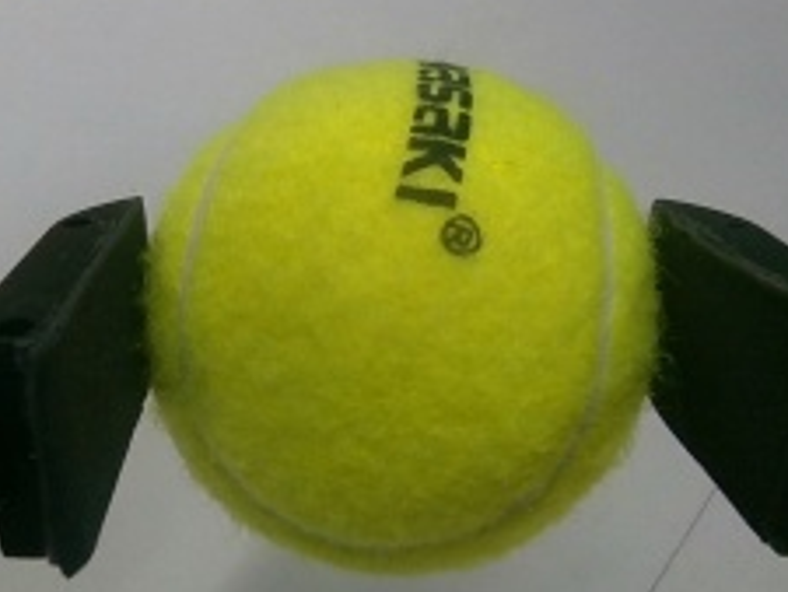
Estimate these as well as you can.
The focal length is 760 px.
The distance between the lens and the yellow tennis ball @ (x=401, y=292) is 9 centimetres.
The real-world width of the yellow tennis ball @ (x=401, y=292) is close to 7 centimetres.
